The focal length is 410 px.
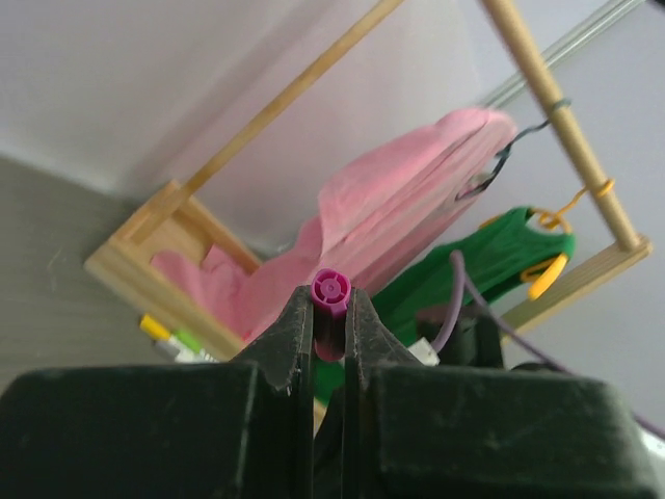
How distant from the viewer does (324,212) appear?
39.5 cm

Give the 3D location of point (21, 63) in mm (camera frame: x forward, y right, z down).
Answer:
(439, -339, -204)

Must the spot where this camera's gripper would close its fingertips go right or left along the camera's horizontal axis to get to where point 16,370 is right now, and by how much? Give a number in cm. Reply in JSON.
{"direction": "left", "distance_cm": 27.2}

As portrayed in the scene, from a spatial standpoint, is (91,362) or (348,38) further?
(348,38)

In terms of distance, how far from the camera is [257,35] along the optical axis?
0.54m

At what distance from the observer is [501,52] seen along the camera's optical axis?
0.79m

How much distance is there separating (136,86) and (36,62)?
0.10 m

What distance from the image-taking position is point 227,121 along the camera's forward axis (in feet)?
2.06

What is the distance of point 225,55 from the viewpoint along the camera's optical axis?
1.782 feet

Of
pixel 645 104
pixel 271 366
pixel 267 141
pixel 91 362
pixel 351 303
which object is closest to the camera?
pixel 271 366

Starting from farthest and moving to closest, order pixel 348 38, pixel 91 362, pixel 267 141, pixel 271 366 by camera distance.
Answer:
pixel 267 141 → pixel 348 38 → pixel 91 362 → pixel 271 366

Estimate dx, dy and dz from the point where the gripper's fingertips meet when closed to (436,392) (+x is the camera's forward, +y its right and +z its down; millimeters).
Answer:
(-116, 11, -5)

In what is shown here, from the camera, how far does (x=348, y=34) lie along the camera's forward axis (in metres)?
0.47

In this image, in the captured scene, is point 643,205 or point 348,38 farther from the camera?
point 643,205

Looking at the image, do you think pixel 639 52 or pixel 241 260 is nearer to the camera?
pixel 241 260

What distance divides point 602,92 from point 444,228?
44.0cm

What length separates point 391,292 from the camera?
0.78 meters

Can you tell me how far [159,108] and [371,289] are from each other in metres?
0.47

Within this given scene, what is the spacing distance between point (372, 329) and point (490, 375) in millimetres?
69

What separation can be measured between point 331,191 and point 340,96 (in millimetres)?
354

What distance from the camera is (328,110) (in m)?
0.70

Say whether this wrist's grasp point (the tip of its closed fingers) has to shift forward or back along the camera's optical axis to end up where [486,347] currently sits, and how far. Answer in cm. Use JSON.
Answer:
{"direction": "forward", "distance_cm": 18.9}

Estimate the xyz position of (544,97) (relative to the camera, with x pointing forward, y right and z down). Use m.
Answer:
(0.522, 0.275, -0.199)

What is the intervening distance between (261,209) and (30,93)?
1.419 ft

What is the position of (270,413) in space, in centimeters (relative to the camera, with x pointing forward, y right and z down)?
(4.5, -0.7, 1.8)

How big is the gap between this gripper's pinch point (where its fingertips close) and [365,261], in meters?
0.46

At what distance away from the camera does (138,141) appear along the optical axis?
0.58m
